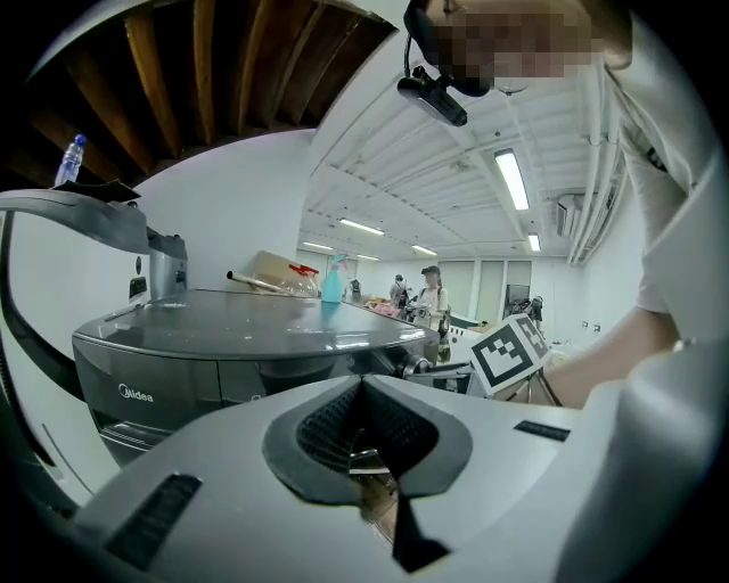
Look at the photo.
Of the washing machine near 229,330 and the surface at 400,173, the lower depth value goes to the washing machine near 229,330.
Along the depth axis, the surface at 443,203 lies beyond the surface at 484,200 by 45 cm.
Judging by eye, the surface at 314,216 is 411 cm from the camera.
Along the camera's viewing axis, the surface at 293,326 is 27 cm out.
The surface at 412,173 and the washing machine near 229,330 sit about 275 cm from each other.
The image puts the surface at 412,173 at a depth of 212 cm.
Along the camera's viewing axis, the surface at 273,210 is 144 cm out.
